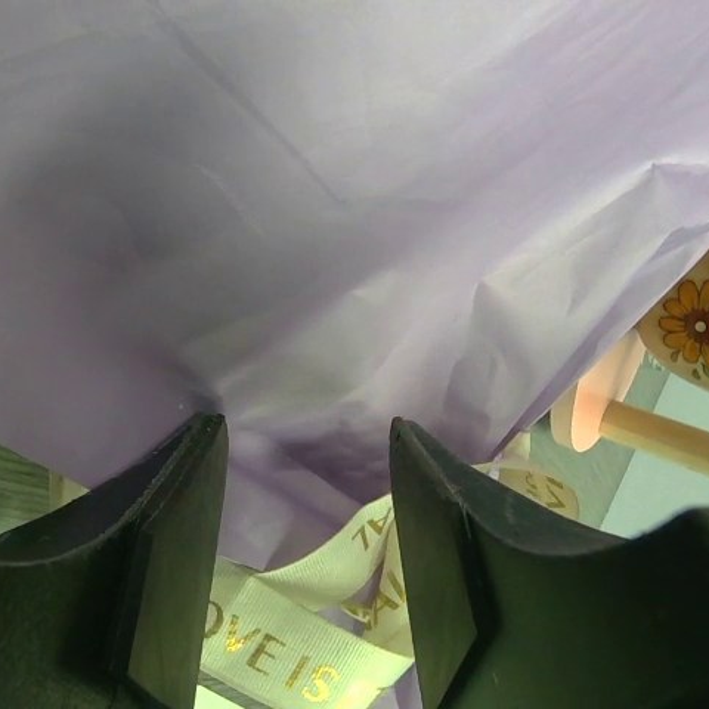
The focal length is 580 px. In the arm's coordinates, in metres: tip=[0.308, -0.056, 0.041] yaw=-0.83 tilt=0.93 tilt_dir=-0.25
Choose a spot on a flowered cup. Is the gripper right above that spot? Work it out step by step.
Flowered cup: pixel (696, 328)
Spot straight below the gripper: (284, 418)
Gap right in the image ≈ 0.301 m
Gap up in the image ≈ -0.046 m (measured parallel to the ground, though from here the point appears above the landing spot)
Image right, in the arm's axes = (cos(yaw), sin(yaw)) = (cos(-0.83), sin(-0.83)) = (0.675, -0.738)
Image up, in the arm's axes = (-sin(yaw), cos(yaw)) = (0.738, 0.675)
Move = gap right · image right + gap up · image up = 0.301 · (0.675, -0.738) + (-0.046) · (0.738, 0.675) = (0.169, -0.253) m
Goal = tip + move = (0.308, -0.056) + (0.169, -0.253) = (0.477, -0.309) m
Length of the move = √(0.169² + (-0.253)²) = 0.304 m
Lined up (within 0.02 m)? 0.304 ≥ 0.02, so no
